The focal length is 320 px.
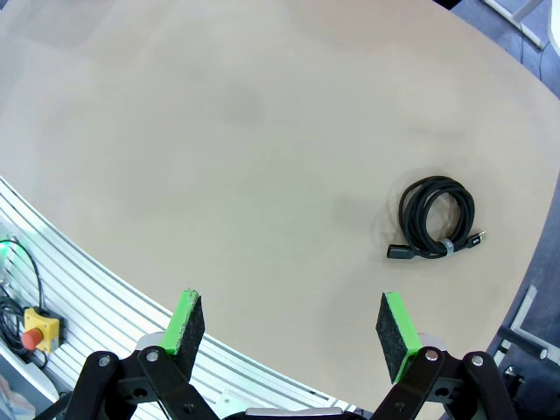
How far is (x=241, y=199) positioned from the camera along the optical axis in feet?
1.267

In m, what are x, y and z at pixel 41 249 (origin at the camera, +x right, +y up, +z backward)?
(-0.516, -0.070, -0.542)

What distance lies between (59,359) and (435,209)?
80.2 cm

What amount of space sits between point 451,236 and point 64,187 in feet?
1.810

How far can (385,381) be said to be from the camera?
0.379m

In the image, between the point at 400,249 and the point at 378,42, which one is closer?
the point at 400,249

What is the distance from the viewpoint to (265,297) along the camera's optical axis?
1.261 feet

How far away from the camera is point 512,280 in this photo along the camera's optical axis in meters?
0.375

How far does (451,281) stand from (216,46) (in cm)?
45.3

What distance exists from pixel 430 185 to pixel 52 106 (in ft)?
1.888

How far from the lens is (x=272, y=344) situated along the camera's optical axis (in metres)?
0.384

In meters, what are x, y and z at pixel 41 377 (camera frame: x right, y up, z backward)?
(-0.550, -0.368, -0.506)

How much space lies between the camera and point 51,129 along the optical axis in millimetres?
397

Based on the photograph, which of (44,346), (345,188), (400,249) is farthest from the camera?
(44,346)

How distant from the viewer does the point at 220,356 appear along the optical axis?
20.82 inches

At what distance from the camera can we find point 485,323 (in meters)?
0.375

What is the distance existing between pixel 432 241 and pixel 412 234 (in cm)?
2.7

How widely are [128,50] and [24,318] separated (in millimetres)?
599

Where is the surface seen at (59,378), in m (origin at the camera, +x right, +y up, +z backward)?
(-0.529, -0.384, -0.549)

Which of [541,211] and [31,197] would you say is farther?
[31,197]

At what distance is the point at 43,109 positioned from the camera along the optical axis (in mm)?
398

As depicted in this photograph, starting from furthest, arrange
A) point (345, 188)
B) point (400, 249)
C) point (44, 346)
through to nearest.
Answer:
point (44, 346) → point (345, 188) → point (400, 249)

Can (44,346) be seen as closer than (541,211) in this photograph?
No
